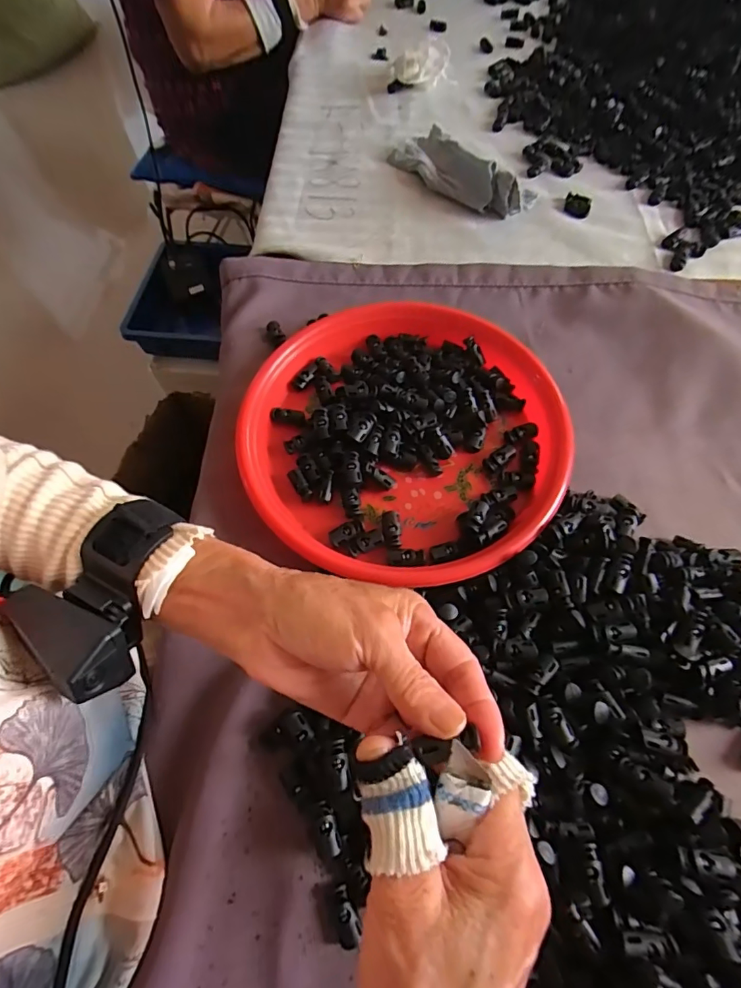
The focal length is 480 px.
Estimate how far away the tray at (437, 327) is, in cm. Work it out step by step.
Opposite edges: (233, 443), (575, 443)
Physical span ≈ 28.0 cm
Span in pixels = 575 - 233 = 342 px
Distance from the camera = focal length × physical span / span in pixels = 480 × 28.0 / 342 = 39.3 cm
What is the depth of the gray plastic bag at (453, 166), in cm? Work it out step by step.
Opposite edges: (405, 141), (521, 211)
Physical span ≈ 15.3 cm
Span in pixels = √((521 - 405)² + (211 - 141)²) = 135 px
Distance from the camera = focal length × physical span / span in pixels = 480 × 15.3 / 135 = 54.4 cm
